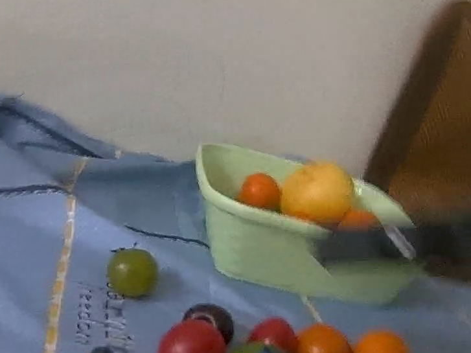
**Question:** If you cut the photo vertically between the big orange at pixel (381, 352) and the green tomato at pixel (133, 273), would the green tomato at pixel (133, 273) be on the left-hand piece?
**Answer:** yes

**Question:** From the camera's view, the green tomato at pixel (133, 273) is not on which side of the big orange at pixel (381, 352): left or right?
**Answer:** right

